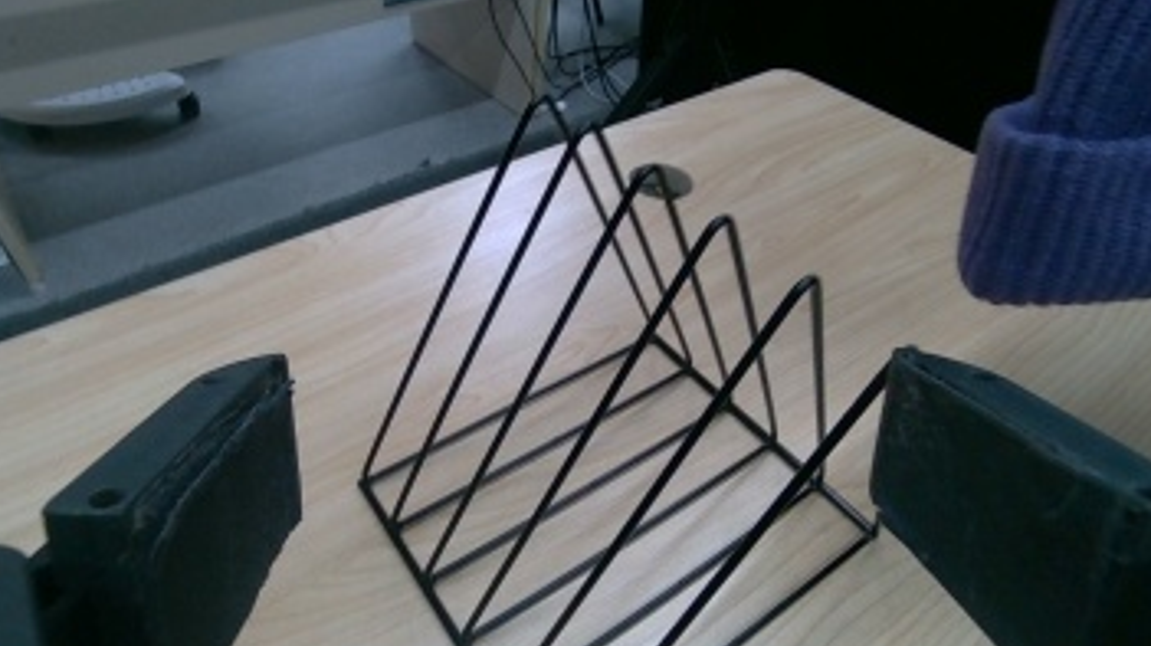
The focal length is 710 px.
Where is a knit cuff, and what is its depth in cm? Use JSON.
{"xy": [1083, 231], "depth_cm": 23.3}
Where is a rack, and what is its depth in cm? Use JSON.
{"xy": [591, 483], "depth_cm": 34.8}
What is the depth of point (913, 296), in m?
0.46
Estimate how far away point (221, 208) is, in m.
1.48
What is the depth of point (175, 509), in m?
0.06
